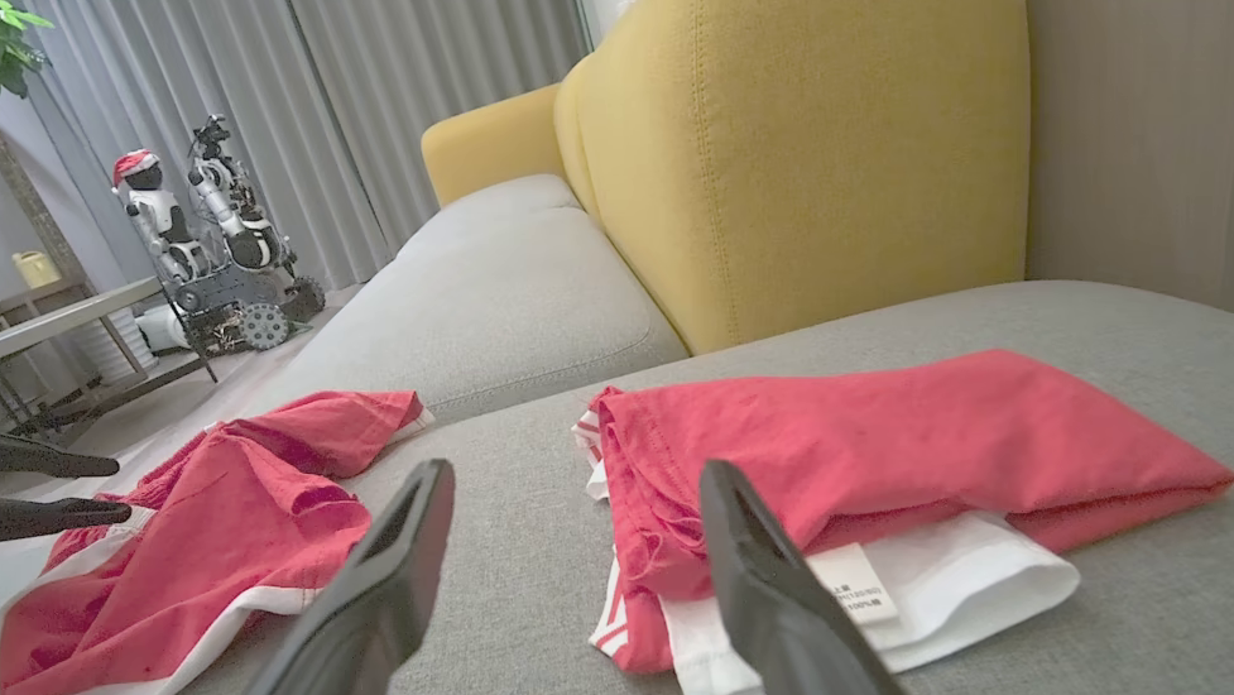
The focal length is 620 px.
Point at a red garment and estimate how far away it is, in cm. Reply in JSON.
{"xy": [884, 450], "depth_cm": 23.5}
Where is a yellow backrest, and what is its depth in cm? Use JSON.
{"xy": [795, 100], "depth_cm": 50.2}
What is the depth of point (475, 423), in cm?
47.0
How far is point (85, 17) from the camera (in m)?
3.097
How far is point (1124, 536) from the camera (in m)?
0.219
